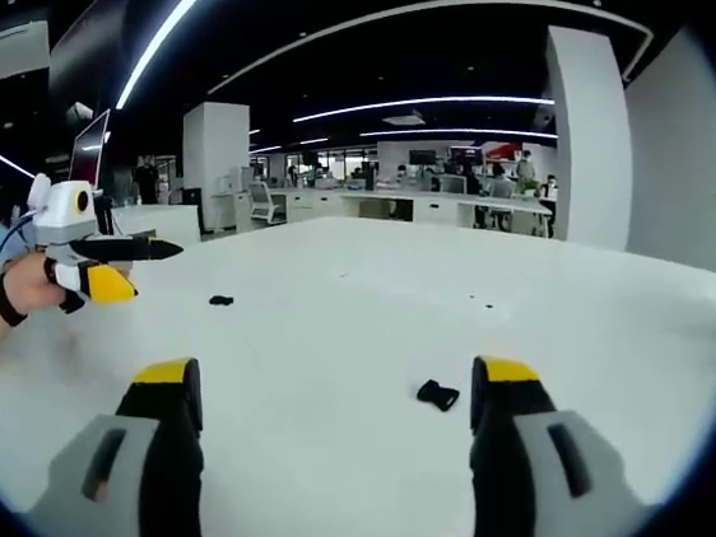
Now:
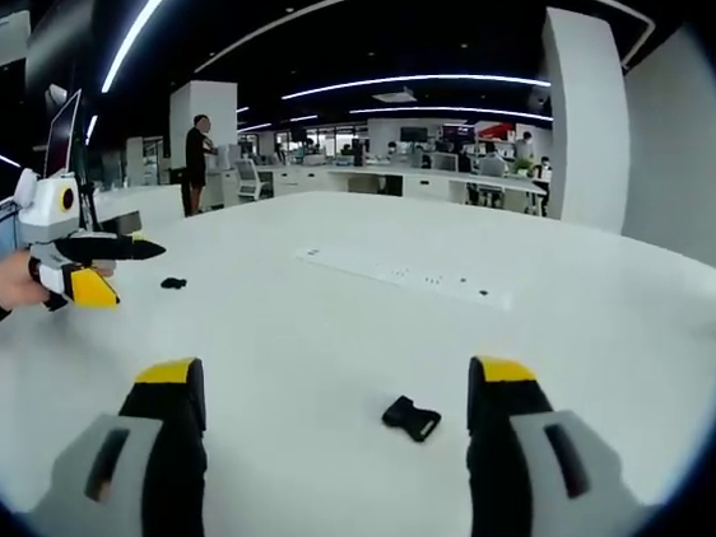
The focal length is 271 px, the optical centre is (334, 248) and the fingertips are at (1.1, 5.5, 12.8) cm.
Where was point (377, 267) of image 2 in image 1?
[394, 285]
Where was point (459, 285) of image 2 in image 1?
[467, 301]
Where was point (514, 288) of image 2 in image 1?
[516, 300]
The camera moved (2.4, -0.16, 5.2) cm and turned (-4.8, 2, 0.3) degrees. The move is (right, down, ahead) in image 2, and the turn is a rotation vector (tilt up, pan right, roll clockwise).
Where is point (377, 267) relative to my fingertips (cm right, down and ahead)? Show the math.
Same point in image 1: (394, 285)
Lens distortion: too large to triangulate
Depth by eye ≈ 33.4 cm
Right of the camera = (x - centre x) * depth / focal length = (377 - 334) * 33.4 / 271 = 5.3 cm
Down from the camera = (y - centre y) * depth / focal length = (267 - 248) * 33.4 / 271 = 2.3 cm
From the fingertips = (right, down, depth) - fingertips = (5.3, 2.3, 33.4) - (1.1, 5.5, 12.8) = (4.2, -3.2, 20.6) cm
Would the fingertips close on that exact spot? no
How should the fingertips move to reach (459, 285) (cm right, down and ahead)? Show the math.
Same point in image 1: (467, 301)
Lens distortion: too large to triangulate
Depth by eye ≈ 27.7 cm
Right of the camera ≈ 13.9 cm
Down from the camera ≈ 4.1 cm
From the fingertips = (right, down, depth) - fingertips = (13.9, 4.1, 27.7) - (1.1, 5.5, 12.8) = (12.8, -1.4, 14.9) cm
Would the fingertips close on that exact spot? no
